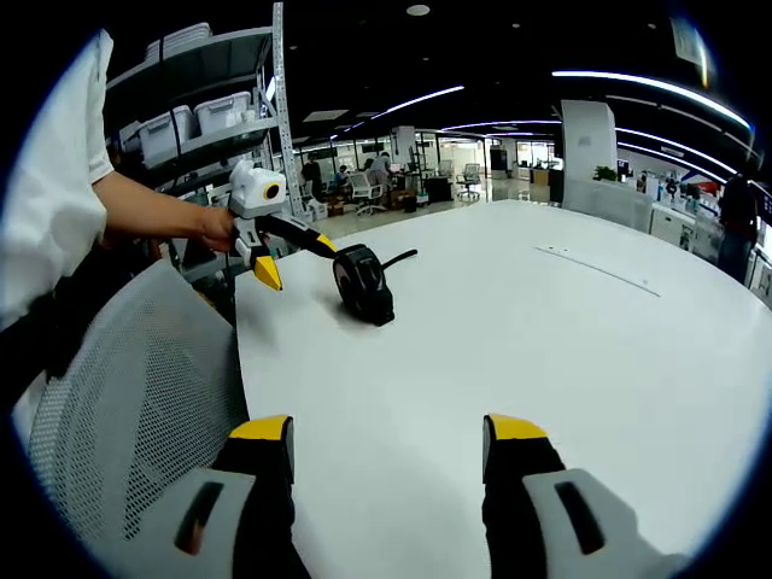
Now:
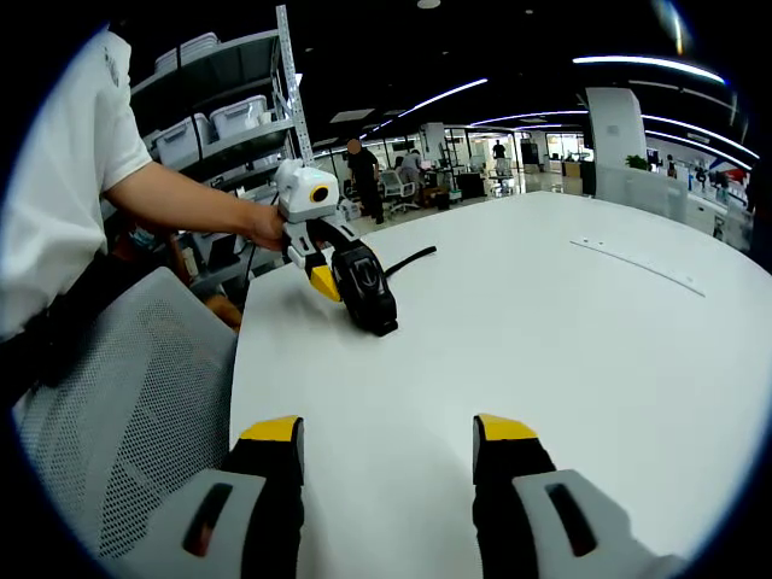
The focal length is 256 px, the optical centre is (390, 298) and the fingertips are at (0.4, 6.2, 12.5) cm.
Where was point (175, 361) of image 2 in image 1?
[178, 353]
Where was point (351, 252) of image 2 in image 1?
[355, 252]
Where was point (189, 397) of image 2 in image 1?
[199, 390]
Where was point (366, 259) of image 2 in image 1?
[369, 259]
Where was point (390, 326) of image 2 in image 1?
[389, 317]
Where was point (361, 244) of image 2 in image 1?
[362, 245]
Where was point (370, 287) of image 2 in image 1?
[374, 283]
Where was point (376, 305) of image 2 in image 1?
[377, 299]
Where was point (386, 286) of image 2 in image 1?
[384, 282]
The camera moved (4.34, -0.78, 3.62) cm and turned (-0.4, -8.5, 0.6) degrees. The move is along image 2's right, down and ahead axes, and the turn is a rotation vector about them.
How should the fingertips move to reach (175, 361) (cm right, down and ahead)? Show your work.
Same point in image 1: (178, 353)
Lens distortion: too large to triangulate
Depth by eye ~ 20.1 cm
Right of the camera ~ -23.7 cm
Down from the camera ~ 6.9 cm
From the fingertips = (right, down, depth) - fingertips = (-23.7, 6.9, 20.1) - (0.4, 6.2, 12.5) = (-24.1, 0.7, 7.6) cm
If I closed now, would that point be between the fingertips? no
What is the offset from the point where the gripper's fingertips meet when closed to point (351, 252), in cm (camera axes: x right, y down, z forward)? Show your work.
Same point in image 1: (355, 252)
Lens distortion: small
Corrected for the turn = (355, 252) rotated by (0.4, 8.5, -0.6) degrees = (393, 251)
Parallax in x = 393 - 351 = 42 px
Pixels from centre = 393 - 390 = 3 px
Depth = (focal length * move right - pixels from centre * move ahead) / parallax = (256 * 4.34 - 3 * 3.62) / 42 = (1111.04 - 10.86) / 42 = 1100.18 / 42 = 26.2 cm
Right of the camera = (x - centre x) * depth / focal length = (351 - 390) * 26.2 / 256 = -4.0 cm
Down from the camera = (y - centre y) * depth / focal length = (252 - 298) * 26.2 / 256 = -4.7 cm
From the fingertips = (right, down, depth) - fingertips = (-4.0, -4.7, 26.2) - (0.4, 6.2, 12.5) = (-4.4, -10.9, 13.7) cm
If I closed now, would that point be between the fingertips? no
